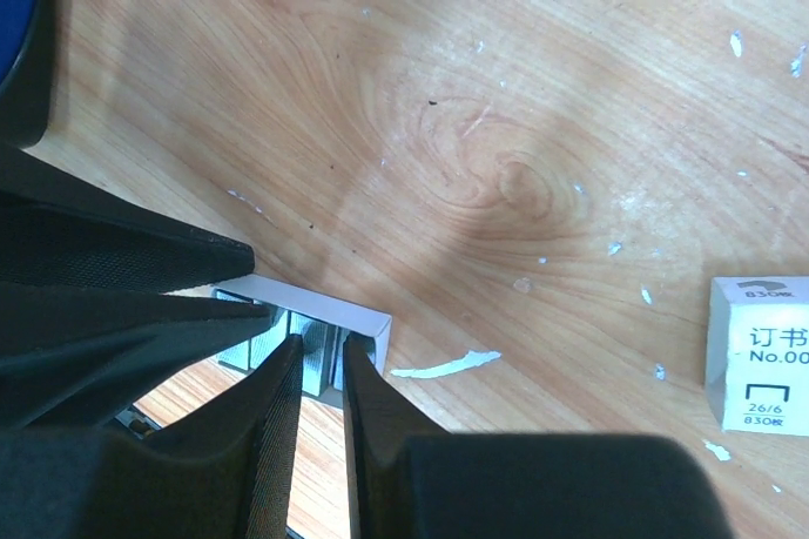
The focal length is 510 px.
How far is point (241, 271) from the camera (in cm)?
15.8
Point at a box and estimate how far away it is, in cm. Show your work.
Location: (776, 316)
Endpoints: (774, 277), (774, 432)
Span in the image = 432 - 277 = 155 px
Physical span ~ 3.2 cm
Distance from the camera = focal length * physical span / span in the image = 510 * 3.2 / 155 = 10.5 cm
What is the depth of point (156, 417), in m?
0.215
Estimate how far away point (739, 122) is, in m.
0.101
